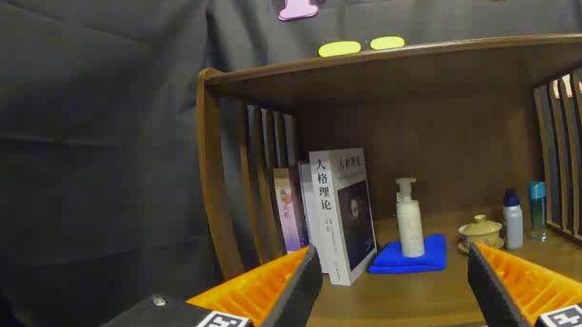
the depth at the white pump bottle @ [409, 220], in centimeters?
around 52.7 centimeters

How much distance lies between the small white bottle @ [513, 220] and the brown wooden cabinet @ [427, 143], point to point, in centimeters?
around 25.7 centimeters

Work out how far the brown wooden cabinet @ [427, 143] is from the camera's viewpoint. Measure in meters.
around 0.601 meters

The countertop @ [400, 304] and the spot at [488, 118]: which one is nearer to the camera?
the countertop @ [400, 304]

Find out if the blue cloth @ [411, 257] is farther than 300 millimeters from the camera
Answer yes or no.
yes

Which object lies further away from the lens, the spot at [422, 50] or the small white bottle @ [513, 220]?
the small white bottle @ [513, 220]

